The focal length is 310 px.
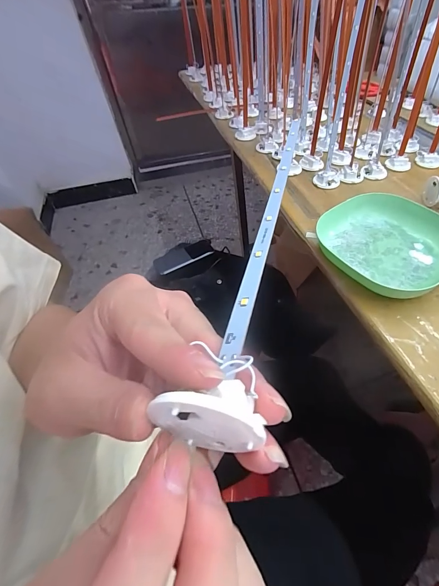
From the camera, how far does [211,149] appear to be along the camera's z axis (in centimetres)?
199.6

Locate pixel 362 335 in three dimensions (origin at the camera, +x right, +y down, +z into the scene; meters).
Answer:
(0.533, 0.143, 1.091)

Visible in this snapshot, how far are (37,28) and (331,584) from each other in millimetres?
1728

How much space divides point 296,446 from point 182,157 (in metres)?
1.855

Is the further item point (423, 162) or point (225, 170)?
point (225, 170)

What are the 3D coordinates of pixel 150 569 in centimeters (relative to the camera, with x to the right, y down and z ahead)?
(-1.4, 6.5, 8.8)

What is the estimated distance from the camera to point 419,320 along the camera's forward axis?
0.878 feet

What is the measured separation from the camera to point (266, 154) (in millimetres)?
504

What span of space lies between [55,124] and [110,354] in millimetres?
1606

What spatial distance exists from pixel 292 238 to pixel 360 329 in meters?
0.423

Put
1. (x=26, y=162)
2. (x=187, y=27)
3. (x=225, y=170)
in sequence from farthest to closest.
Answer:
(x=225, y=170) > (x=26, y=162) > (x=187, y=27)

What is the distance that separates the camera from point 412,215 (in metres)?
0.336

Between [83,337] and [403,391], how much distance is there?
1.009 m

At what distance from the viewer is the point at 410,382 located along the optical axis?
243mm

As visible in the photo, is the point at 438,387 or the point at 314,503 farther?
the point at 314,503

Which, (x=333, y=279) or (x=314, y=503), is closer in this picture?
(x=333, y=279)

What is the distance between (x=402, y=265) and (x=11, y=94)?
1593 mm

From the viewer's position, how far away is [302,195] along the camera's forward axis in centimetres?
41.8

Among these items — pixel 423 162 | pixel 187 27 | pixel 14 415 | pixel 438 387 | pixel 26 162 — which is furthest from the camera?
pixel 26 162

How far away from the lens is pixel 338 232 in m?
0.337

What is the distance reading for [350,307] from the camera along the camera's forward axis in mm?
302

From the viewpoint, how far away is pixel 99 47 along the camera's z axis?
1566 millimetres

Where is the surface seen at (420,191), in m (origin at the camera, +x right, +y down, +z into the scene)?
(0.281, -0.142, 0.380)
